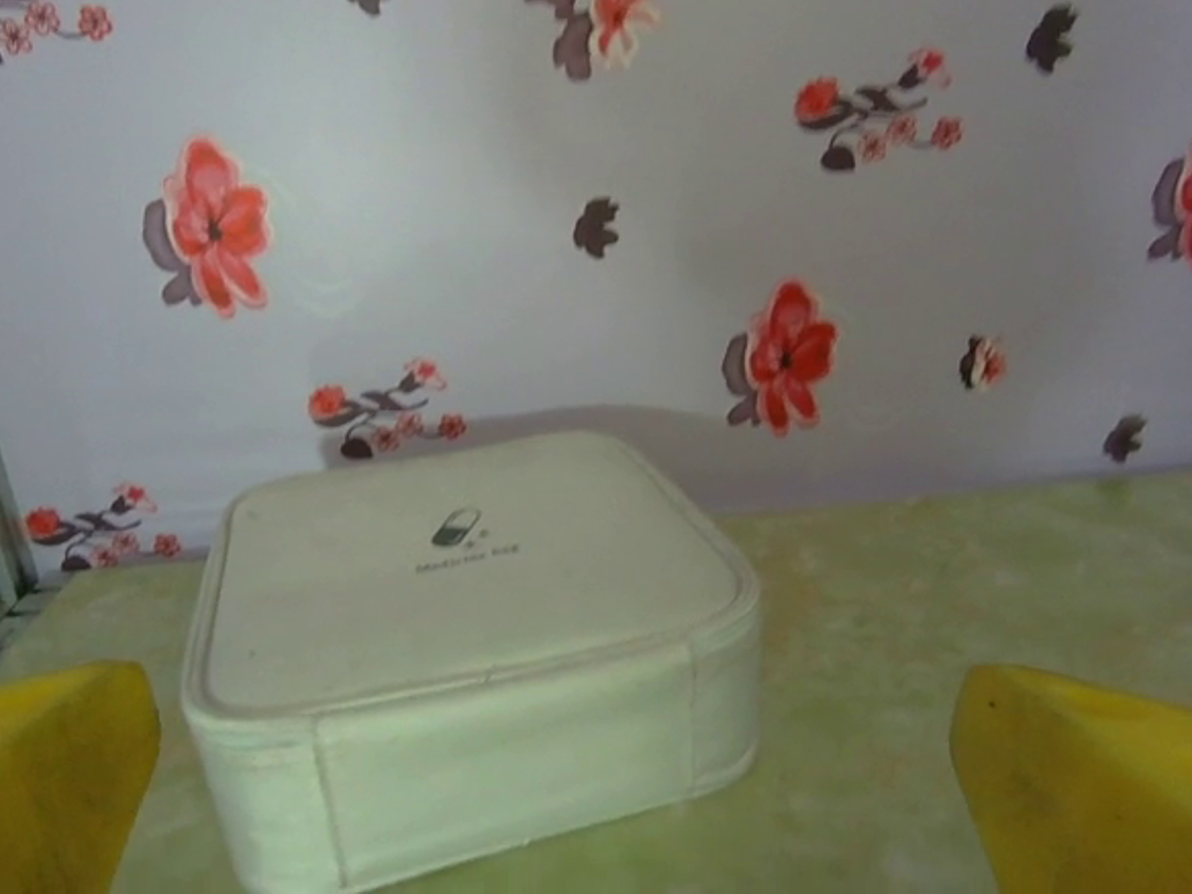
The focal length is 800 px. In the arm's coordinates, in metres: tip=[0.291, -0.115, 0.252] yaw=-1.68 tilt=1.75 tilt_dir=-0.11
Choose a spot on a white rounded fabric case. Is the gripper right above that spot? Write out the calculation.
White rounded fabric case: pixel (468, 654)
Going straight down, the gripper lands: below the picture
Offset right in the picture ≈ -0.042 m
Offset up in the picture ≈ 0.200 m
Picture right, in the arm's axes = (cos(yaw), sin(yaw)) = (cos(-1.68), sin(-1.68)) = (-0.109, -0.994)
Picture up, in the arm's axes = (-sin(yaw), cos(yaw)) = (0.994, -0.109)
Move = offset right × picture right + offset up × picture up = -0.042 × (-0.109, -0.994) + 0.200 × (0.994, -0.109) = (0.203, 0.020) m
Target = tip + move = (0.291, -0.115) + (0.203, 0.020) = (0.494, -0.095) m
Length of the move = √(0.203² + 0.020²) = 0.204 m
Lined up (within 0.02 m)? 0.204 ≥ 0.02, so no
